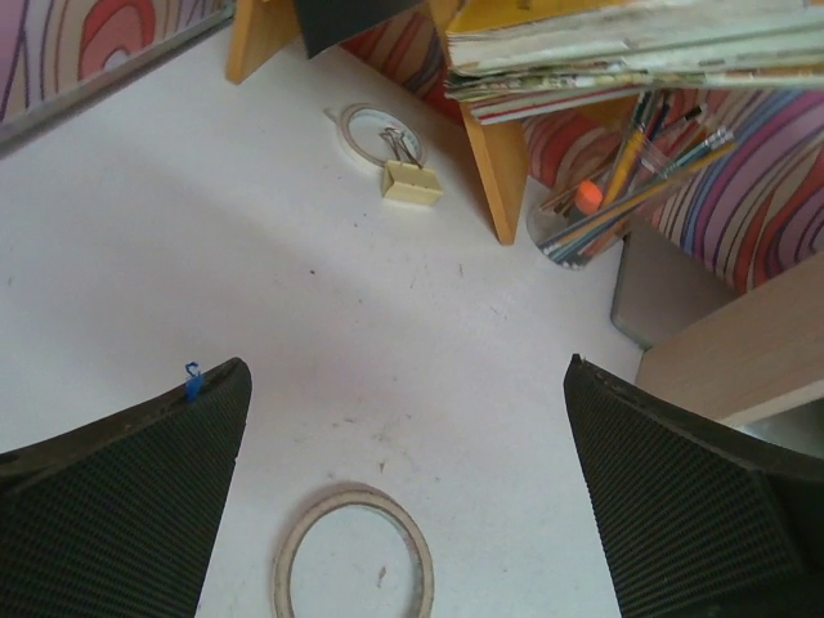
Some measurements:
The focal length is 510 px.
Input: The tape roll at column 367, row 496, left or right of the fingertips, and how much?
Output: Left: 1.0 in.
Input: In the photo, does the bookshelf at column 264, row 26 appear to the left of the hand? (Y/N)
Output: Y.
Input: Robot self-check: advance 0.5 in in gripper direction; still short of the tape roll at column 367, row 496? (Y/N)
Output: Y.
Input: How much more must the gripper move forward for its fingers to be level with the bookshelf at column 264, row 26?
Output: Approximately 15.1 in.
